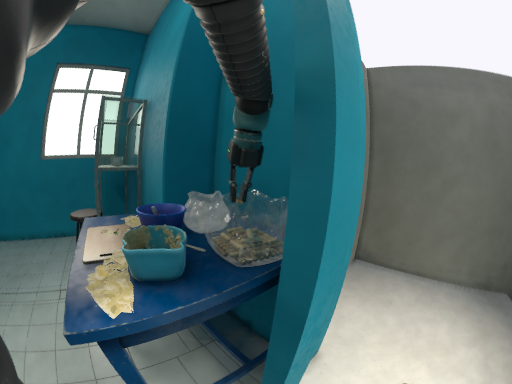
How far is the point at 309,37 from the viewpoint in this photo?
24.8 cm

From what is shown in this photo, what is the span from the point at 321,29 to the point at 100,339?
0.575 metres

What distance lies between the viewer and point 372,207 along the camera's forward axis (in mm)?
1530

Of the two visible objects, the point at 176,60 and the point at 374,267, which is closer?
the point at 176,60

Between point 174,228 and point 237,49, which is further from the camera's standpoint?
point 174,228

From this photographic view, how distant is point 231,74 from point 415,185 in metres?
1.697

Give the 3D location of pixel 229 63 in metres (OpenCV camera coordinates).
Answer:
(-0.037, -0.178, 0.225)

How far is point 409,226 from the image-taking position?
1.274m

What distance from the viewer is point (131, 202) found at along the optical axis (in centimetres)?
155.4

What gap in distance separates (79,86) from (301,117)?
98.35 inches

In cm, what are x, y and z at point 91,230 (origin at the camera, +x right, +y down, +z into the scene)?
(-49.2, 11.5, 42.1)

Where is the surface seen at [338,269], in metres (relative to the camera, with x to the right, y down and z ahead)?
(0.169, 0.159, 0.348)

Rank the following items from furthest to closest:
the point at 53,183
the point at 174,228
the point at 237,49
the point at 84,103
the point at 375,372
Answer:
the point at 84,103 → the point at 53,183 → the point at 375,372 → the point at 174,228 → the point at 237,49

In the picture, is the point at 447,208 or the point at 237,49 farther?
the point at 447,208

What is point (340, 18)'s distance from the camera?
24.9 centimetres

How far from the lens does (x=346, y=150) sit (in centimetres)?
27.9

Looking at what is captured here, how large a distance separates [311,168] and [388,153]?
1.585m

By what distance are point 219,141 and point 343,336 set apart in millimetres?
1191

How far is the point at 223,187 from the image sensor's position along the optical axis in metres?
0.894

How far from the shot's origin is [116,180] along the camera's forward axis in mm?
1775

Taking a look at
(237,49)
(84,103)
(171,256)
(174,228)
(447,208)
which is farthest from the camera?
(84,103)

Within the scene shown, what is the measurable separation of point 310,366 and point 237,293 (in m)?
0.682

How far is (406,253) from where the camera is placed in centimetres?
128.1
